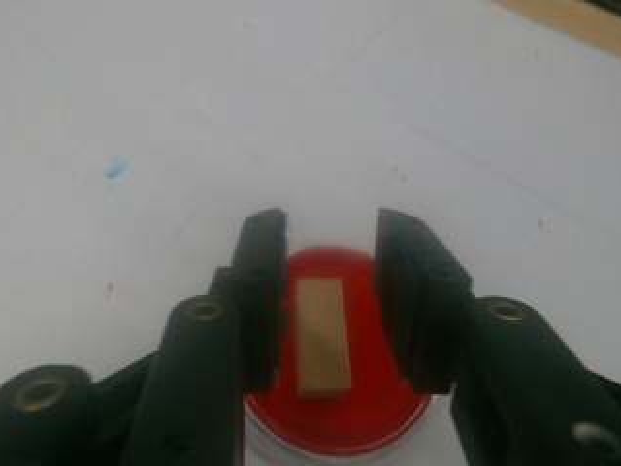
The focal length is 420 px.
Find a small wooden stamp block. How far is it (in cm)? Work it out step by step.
Pixel: (321, 334)
Endpoints: (318, 277), (325, 396)
Apparent size = √((325 - 318)² + (396 - 277)²) = 119 px
True size ≈ 3.6 cm
Distance = focal length × true size / apparent size = 420 × 3.6 / 119 = 12.7 cm
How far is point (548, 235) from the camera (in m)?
0.204
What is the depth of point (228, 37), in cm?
25.3
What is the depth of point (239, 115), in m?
0.223
